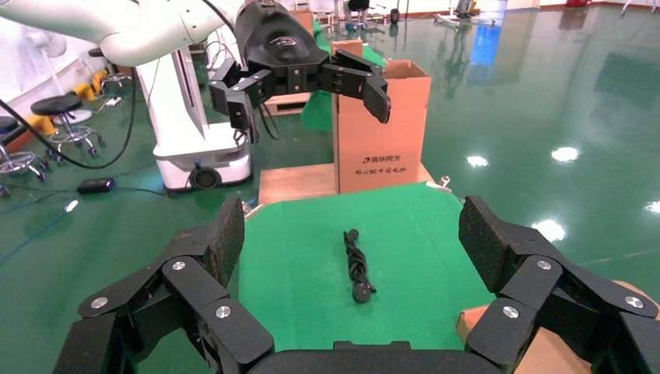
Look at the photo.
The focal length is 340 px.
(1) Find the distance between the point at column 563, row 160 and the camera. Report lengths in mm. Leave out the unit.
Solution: 1027
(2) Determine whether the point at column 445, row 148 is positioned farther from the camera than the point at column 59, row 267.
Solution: Yes
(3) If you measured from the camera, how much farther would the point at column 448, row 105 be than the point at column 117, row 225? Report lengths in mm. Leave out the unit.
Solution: 528
